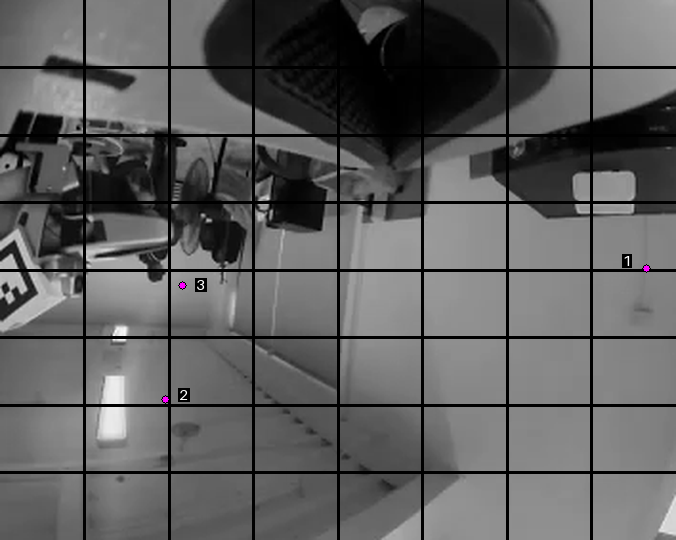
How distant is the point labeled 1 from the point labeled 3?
roughly 674 cm

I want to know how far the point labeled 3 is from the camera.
roughly 577 cm

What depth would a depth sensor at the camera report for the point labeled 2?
roughly 297 cm

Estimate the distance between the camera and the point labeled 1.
roughly 89 cm

